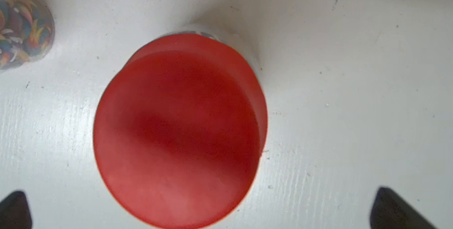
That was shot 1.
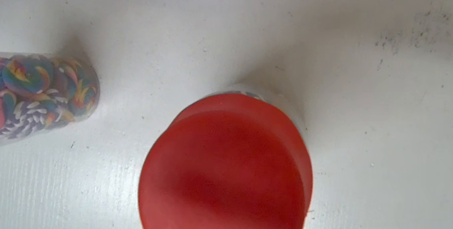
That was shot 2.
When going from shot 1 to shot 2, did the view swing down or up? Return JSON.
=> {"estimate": "up"}
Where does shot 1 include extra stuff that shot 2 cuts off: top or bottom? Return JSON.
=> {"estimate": "bottom"}
